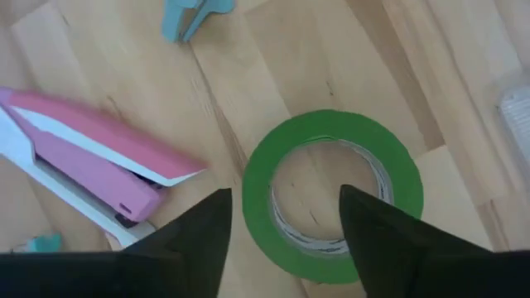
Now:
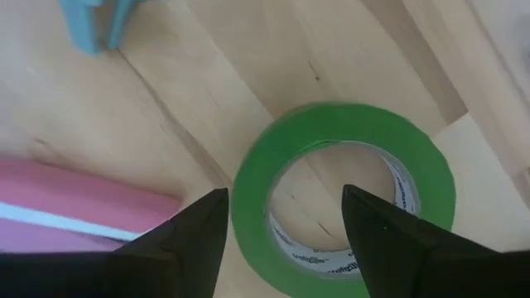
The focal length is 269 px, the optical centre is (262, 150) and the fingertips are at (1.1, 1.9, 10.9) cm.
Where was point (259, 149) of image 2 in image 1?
[274, 135]
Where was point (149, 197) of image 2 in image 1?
[183, 157]
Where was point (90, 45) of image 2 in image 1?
[174, 34]
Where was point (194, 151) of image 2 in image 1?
[223, 130]
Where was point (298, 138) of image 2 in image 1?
[306, 129]
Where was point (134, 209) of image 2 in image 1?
[171, 163]
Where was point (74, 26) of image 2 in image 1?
[167, 20]
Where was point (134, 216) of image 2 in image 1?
[170, 168]
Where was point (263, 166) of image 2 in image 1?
[275, 146]
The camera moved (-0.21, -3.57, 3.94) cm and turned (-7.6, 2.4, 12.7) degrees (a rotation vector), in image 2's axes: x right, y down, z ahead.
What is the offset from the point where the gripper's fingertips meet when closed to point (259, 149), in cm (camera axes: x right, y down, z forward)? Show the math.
Match in image 1: (274, 135)
Lens distortion: small
Without the rotation = (274, 135) rotated by (7.6, -2.4, -12.7) degrees = (255, 98)
Shift in y = 98 - 149 = -51 px
Pixels from centre = 98 - 150 = -52 px
Depth = (focal length · move down - pixels from centre · move ahead) / shift = (269 · (-3.57) - (-52) · 3.94) / (-51) = (-960.33 - (-204.88)) / (-51) = -755.45 / (-51) = 14.8 cm
Right of the camera = (x - centre x) · depth / focal length = (259 - 262) · 14.8 / 269 = -0.2 cm
Down from the camera = (y - centre y) · depth / focal length = (149 - 150) · 14.8 / 269 = -0.1 cm
From the fingertips = (right, down, depth) - fingertips = (-0.2, -0.1, 14.8) - (1.1, 1.9, 10.9) = (-1.3, -2.0, 3.9) cm
Between the fingers? no
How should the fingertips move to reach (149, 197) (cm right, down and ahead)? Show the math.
Match in image 1: (183, 157)
Lens distortion: small
Without the rotation = (183, 157) rotated by (7.6, -2.4, -12.7) degrees = (170, 140)
Shift in y = 140 - 197 = -57 px
Pixels from centre = 140 - 150 = -10 px
Depth = (focal length · move down - pixels from centre · move ahead) / shift = (269 · (-3.57) - (-10) · 3.94) / (-57) = (-960.33 - (-39.4)) / (-57) = -920.93 / (-57) = 16.2 cm
Right of the camera = (x - centre x) · depth / focal length = (149 - 262) · 16.2 / 269 = -6.8 cm
Down from the camera = (y - centre y) · depth / focal length = (197 - 150) · 16.2 / 269 = 2.8 cm
From the fingertips = (right, down, depth) - fingertips = (-6.8, 2.8, 16.2) - (1.1, 1.9, 10.9) = (-7.9, 0.9, 5.3) cm
Between the fingers? no
